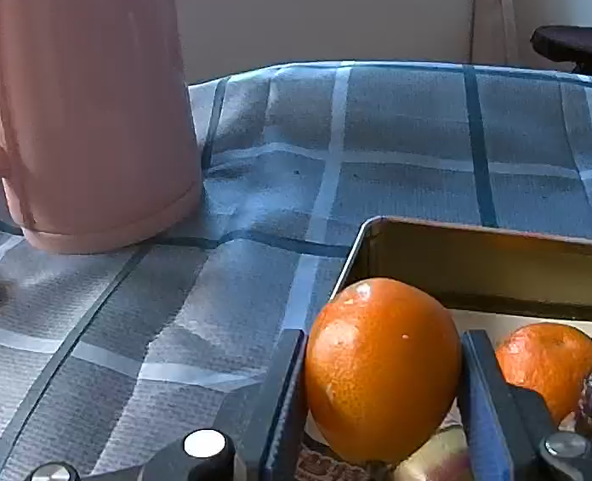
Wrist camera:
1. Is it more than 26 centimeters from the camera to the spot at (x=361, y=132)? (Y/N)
Y.
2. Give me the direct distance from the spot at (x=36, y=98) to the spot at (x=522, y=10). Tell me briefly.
264.6 centimeters
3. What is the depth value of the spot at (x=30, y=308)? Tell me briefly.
Roughly 25.5 centimeters from the viewpoint.
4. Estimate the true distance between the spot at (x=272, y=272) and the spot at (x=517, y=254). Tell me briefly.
12.4 centimeters
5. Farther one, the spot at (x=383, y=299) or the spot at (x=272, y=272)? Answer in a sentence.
The spot at (x=272, y=272) is further.
